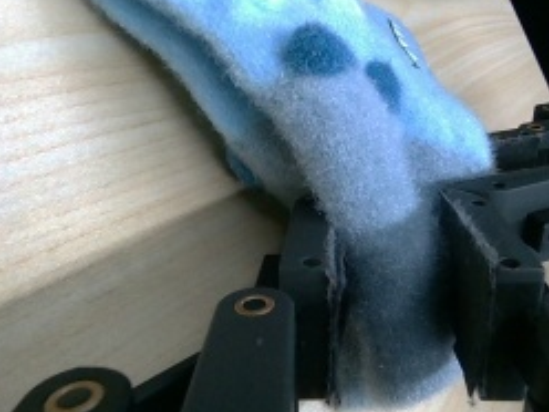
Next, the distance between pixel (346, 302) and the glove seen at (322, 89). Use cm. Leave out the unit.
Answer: 3.6
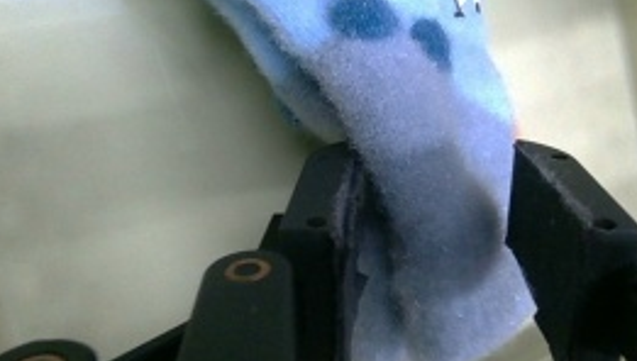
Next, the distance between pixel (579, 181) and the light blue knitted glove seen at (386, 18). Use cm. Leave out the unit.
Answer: 4.3
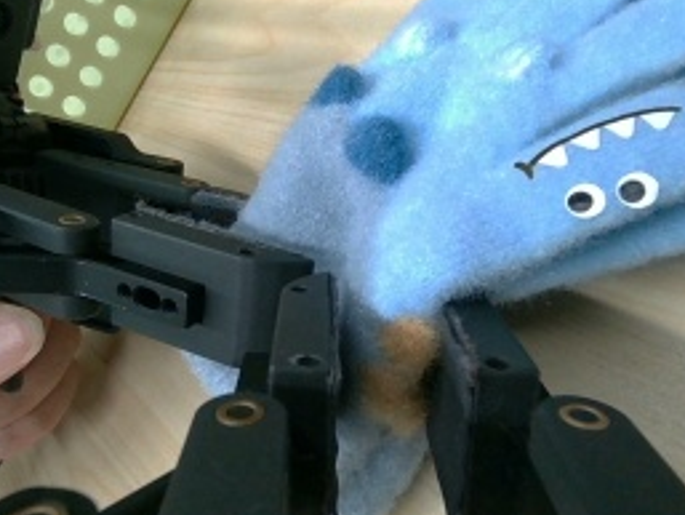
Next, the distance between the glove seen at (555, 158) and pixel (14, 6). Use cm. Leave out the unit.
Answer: 15.1
